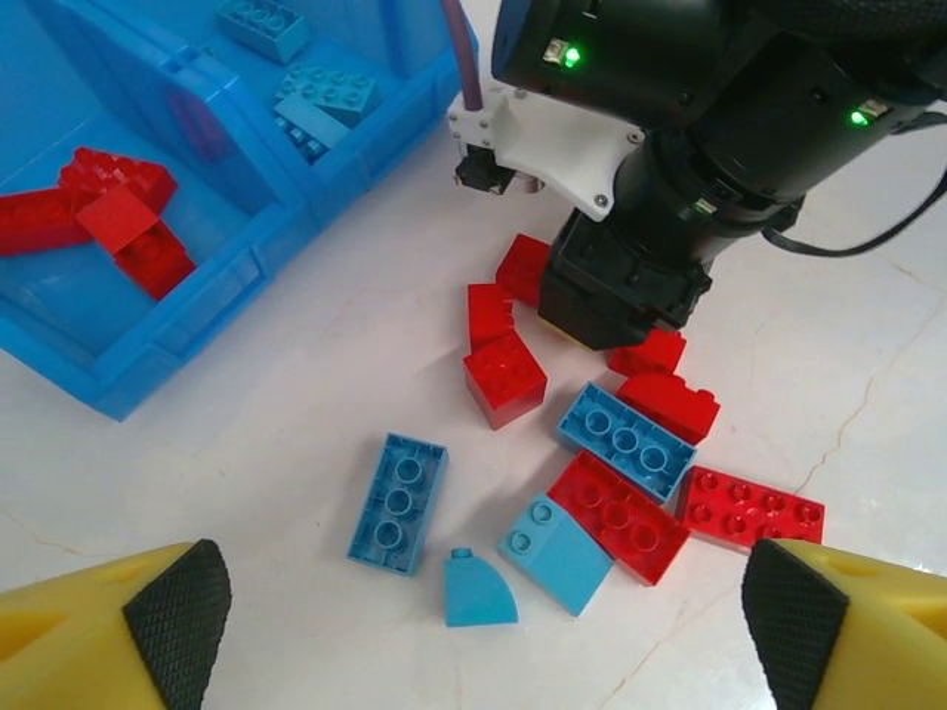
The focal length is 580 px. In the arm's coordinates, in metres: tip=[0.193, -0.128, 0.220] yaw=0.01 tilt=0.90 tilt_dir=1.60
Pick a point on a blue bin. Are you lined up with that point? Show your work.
Blue bin: pixel (89, 370)
Spot straight below the gripper: (495, 610)
Offset right in the image ~ -0.194 m
Offset up in the image ~ 0.106 m
Image right, in the arm's axes = (cos(yaw), sin(yaw)) = (cos(0.01), sin(0.01)) = (1.000, 0.010)
Image up, in the arm's axes = (-sin(yaw), cos(yaw)) = (-0.010, 1.000)
Move = offset right * image right + offset up * image up = -0.194 * (1.000, 0.010) + 0.106 * (-0.010, 1.000) = (-0.195, 0.104) m
Goal = tip + move = (0.193, -0.128) + (-0.195, 0.104) = (-0.002, -0.024) m
Distance to move = sqrt((-0.195)**2 + 0.104**2) = 0.221 m
Lined up (within 0.02 m)? 0.221 >= 0.02, so no
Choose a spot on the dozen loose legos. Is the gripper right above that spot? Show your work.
Dozen loose legos: pixel (620, 443)
Spot straight below the gripper: (495, 610)
Offset right in the image ~ 0.066 m
Offset up in the image ~ 0.079 m
Image right, in the arm's axes = (cos(yaw), sin(yaw)) = (cos(0.01), sin(0.01)) = (1.000, 0.010)
Image up, in the arm's axes = (-sin(yaw), cos(yaw)) = (-0.010, 1.000)
Move = offset right * image right + offset up * image up = 0.066 * (1.000, 0.010) + 0.079 * (-0.010, 1.000) = (0.065, 0.080) m
Goal = tip + move = (0.193, -0.128) + (0.065, 0.080) = (0.258, -0.048) m
Distance to move = sqrt(0.065**2 + 0.080**2) = 0.103 m
Lined up (within 0.02 m)? 0.103 >= 0.02, so no
